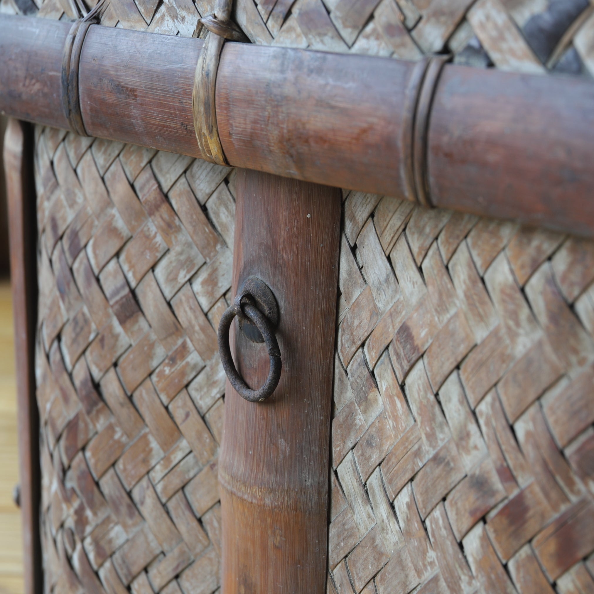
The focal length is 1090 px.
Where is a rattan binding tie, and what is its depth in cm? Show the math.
Pixel: (419, 128)
Edges: (412, 200), (426, 57)
Size in pixels = √((426 - 412)² + (200 - 57)²) = 144 px
Physical size ≈ 5.0 cm
Distance from the camera = focal length · physical size / size in pixels = 1090 · 5.0 / 144 = 37.8 cm
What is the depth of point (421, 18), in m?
0.387
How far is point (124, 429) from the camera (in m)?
0.564
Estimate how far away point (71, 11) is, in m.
0.518
